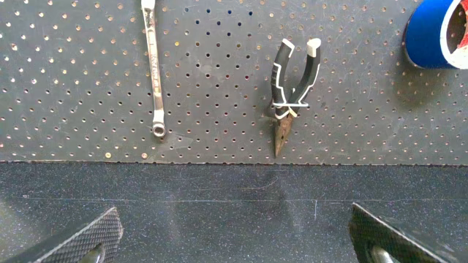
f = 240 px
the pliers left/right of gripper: right
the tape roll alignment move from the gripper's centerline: 0.228 meters to the right, 0.051 meters up
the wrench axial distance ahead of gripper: 0.223 meters
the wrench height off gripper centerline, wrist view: 0.031 meters up
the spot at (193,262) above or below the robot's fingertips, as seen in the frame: below
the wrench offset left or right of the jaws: 0.109 meters to the left
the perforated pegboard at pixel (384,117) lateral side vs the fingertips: right
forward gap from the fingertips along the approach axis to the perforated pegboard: 0.264 meters
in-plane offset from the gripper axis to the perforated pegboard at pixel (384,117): 0.212 meters to the right, 0.061 meters down
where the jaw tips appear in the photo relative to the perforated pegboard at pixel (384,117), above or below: below
